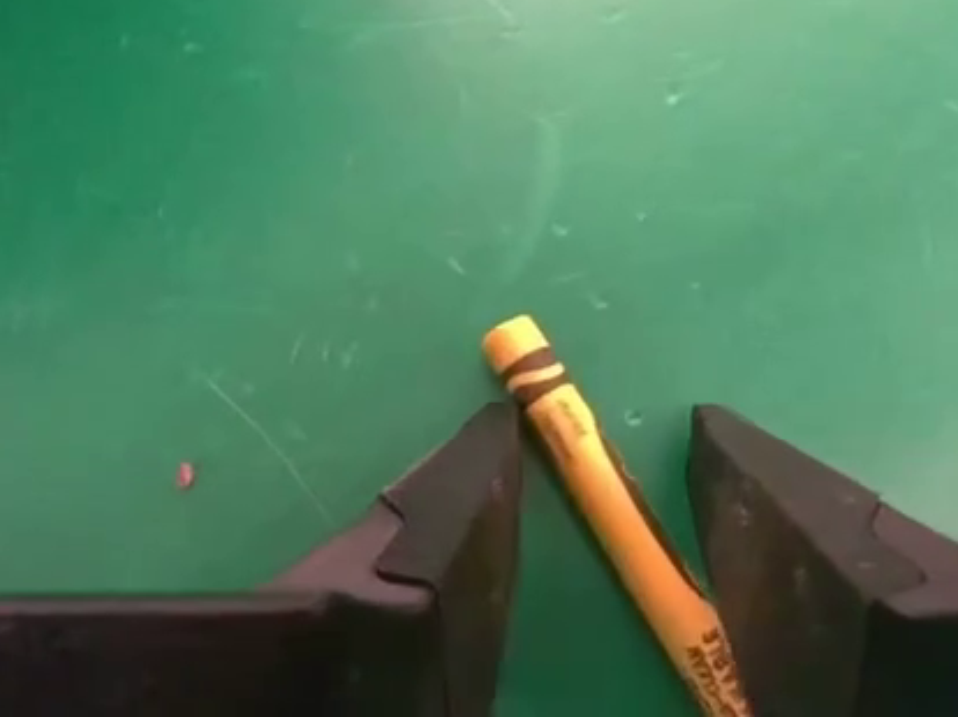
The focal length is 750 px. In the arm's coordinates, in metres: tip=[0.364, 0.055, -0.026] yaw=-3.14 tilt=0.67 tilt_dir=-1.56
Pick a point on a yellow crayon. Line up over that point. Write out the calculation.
Yellow crayon: pixel (568, 452)
Where the gripper would land: (608, 438)
Offset right in the image ≈ -0.007 m
Offset up in the image ≈ -0.003 m
Image right, in the arm's axes = (cos(yaw), sin(yaw)) = (cos(-3.14), sin(-3.14)) = (-1.000, -0.002)
Image up, in the arm's axes = (-sin(yaw), cos(yaw)) = (0.002, -1.000)
Move = offset right × image right + offset up × image up = -0.007 × (-1.000, -0.002) + (-0.003) × (0.002, -1.000) = (0.007, 0.003) m
Target = tip + move = (0.364, 0.055) + (0.007, 0.003) = (0.371, 0.058) m
Length of the move = √(0.007² + 0.003²) = 0.008 m
Already lined up (within 0.02 m)? 0.008 < 0.02, so yes
